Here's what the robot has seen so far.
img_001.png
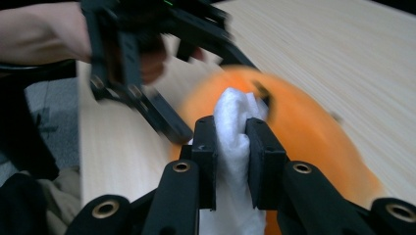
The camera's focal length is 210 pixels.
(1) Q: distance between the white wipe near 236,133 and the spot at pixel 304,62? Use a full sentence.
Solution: distance from the white wipe near 236,133 to the spot at pixel 304,62 is roughly 28.6 centimeters
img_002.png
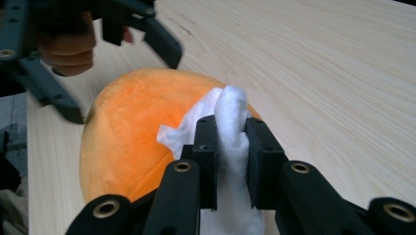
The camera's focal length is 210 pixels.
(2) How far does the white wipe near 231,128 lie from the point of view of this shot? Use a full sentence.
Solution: The camera's distance to the white wipe near 231,128 comes out to 8.5 centimeters.
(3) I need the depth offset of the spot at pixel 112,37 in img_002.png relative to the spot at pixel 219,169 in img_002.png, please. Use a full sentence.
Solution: Along the optical axis, the spot at pixel 112,37 in img_002.png is offset behind the spot at pixel 219,169 in img_002.png by 9.4 centimeters.
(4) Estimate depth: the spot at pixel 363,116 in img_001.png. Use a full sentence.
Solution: Relative to the camera, the spot at pixel 363,116 in img_001.png sits at a depth of 24.5 centimeters.
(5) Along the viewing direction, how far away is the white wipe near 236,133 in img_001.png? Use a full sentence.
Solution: The white wipe near 236,133 in img_001.png lies at roughly 8.8 centimeters from the camera.
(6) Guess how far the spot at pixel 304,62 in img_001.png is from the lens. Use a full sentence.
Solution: The z-distance from the camera to the spot at pixel 304,62 in img_001.png is 32.3 centimeters.
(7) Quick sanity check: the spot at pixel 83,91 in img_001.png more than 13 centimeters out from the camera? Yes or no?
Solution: yes
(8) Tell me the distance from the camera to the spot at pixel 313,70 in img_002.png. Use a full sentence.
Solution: Along the camera's viewing axis, the spot at pixel 313,70 in img_002.png is 27.0 centimeters out.
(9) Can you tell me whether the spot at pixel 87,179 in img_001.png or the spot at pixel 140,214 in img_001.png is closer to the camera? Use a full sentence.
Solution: Of the two, the spot at pixel 87,179 in img_001.png and the spot at pixel 140,214 in img_001.png, the one nearest the camera is the spot at pixel 140,214 in img_001.png.
